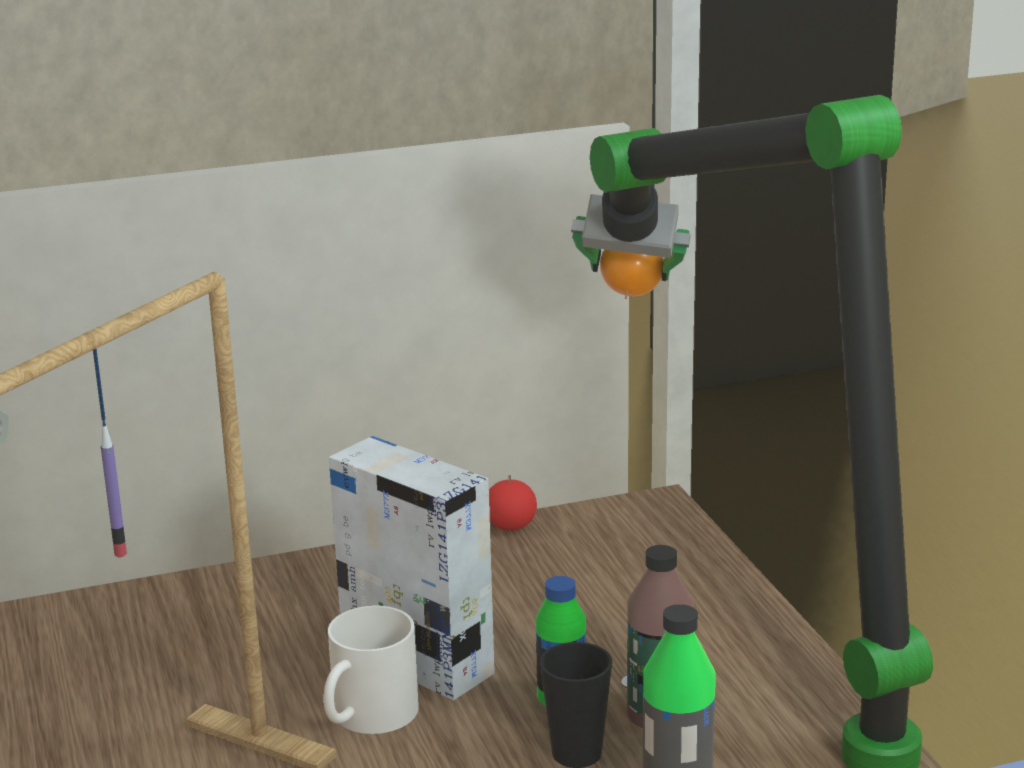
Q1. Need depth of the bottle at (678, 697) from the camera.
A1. approx. 1.52m

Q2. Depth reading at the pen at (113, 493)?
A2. approx. 1.45m

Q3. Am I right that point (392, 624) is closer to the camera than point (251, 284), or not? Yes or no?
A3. yes

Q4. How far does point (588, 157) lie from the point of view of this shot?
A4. approx. 2.21m

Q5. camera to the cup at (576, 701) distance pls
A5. approx. 1.62m

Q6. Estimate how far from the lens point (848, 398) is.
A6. approx. 1.56m

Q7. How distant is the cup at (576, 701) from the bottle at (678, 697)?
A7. approx. 0.13m

